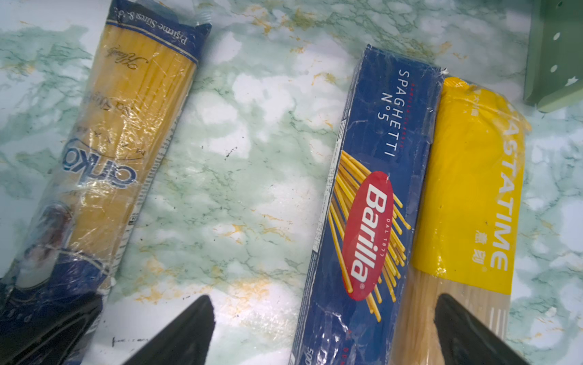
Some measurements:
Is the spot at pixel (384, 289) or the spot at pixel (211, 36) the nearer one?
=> Depth-wise, of the spot at pixel (384, 289) and the spot at pixel (211, 36), the nearer is the spot at pixel (384, 289).
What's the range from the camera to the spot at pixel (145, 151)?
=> Measured from the camera, the spot at pixel (145, 151) is 20.1 centimeters away.
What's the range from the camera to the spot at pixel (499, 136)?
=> The distance from the camera to the spot at pixel (499, 136) is 16.0 centimeters.
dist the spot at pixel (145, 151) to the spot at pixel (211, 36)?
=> The distance from the spot at pixel (145, 151) to the spot at pixel (211, 36) is 11.6 centimeters.
